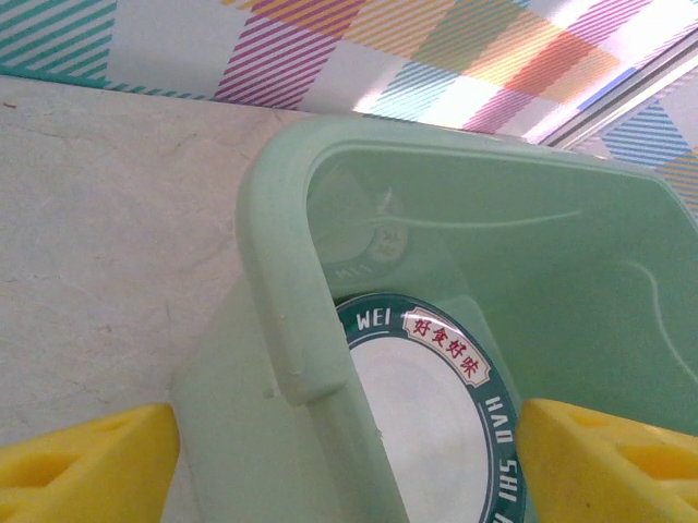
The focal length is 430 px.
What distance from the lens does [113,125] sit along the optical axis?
11.92 inches

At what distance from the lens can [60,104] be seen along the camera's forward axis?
0.287 meters

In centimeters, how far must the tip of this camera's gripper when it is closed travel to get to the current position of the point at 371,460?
1.0

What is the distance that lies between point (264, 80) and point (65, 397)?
0.295 m

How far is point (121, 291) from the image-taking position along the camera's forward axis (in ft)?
0.846

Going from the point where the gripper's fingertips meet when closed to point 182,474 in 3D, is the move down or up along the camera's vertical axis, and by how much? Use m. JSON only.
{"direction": "down", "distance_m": 0.081}

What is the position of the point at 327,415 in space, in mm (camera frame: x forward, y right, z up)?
(98, -3, -35)

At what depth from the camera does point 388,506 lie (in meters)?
0.090

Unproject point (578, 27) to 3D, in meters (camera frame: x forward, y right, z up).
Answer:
(0.479, 0.266, 0.266)

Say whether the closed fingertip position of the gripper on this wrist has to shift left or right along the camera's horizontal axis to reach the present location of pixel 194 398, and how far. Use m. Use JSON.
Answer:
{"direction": "left", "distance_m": 0.072}

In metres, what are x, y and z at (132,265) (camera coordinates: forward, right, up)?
(0.268, -0.132, -0.002)

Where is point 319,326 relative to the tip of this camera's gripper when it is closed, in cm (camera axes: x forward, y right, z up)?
(0.7, -0.6, 2.0)

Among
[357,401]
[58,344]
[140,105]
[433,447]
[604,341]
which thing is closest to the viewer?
[357,401]

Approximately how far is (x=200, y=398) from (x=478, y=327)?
30.6cm

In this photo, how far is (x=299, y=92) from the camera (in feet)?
1.356

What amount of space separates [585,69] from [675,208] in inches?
13.78

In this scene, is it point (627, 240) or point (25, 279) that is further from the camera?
point (627, 240)

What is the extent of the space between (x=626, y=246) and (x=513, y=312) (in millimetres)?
117

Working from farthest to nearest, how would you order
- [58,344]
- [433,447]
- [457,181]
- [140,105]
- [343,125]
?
[140,105] → [433,447] → [58,344] → [457,181] → [343,125]

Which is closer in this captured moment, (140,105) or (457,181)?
(457,181)

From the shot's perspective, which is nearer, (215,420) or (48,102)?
(215,420)

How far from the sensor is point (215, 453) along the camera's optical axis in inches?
7.28

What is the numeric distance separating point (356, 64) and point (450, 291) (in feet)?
0.767

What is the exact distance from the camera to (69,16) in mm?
274

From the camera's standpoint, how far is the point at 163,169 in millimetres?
310

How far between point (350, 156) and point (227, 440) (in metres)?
0.120

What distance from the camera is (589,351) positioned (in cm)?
37.1
